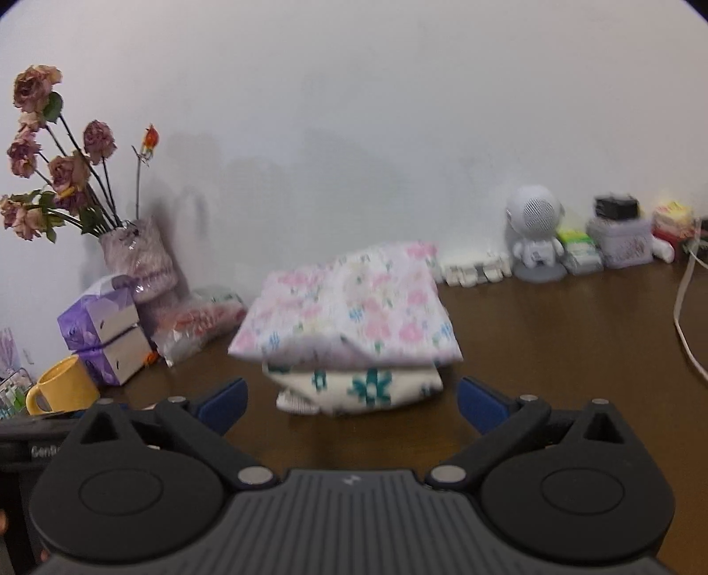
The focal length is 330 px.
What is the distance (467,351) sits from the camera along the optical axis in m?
0.314

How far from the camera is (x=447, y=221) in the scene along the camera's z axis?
0.481 m

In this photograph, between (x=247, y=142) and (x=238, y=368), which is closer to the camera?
(x=238, y=368)

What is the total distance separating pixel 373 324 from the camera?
8.83 inches

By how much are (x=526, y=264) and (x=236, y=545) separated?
486 mm

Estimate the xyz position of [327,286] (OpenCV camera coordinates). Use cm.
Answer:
(-2.1, -1.1, 25.8)

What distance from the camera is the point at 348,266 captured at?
10.73 inches

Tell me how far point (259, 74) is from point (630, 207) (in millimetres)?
622

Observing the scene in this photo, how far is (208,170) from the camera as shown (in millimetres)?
516

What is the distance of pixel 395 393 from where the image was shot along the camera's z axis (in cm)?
22.9

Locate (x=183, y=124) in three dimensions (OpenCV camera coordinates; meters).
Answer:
(-0.313, -0.324, 0.488)

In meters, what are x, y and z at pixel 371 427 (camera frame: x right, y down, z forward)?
(0.014, 0.102, 0.251)

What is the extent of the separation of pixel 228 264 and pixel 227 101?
29.9 cm

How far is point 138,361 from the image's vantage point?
465 millimetres

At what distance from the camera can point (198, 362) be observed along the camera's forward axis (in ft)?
1.475

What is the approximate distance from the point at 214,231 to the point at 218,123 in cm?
19.8

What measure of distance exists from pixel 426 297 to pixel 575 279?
30.1cm

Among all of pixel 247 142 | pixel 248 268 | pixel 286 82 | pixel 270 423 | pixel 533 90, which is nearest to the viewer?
pixel 270 423

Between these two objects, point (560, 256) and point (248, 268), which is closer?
point (560, 256)

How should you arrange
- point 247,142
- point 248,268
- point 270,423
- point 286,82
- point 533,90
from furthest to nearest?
point 248,268 → point 247,142 → point 286,82 → point 533,90 → point 270,423

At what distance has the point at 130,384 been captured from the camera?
426 millimetres

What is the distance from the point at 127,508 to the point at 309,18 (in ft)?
1.976

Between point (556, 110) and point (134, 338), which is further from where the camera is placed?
point (134, 338)
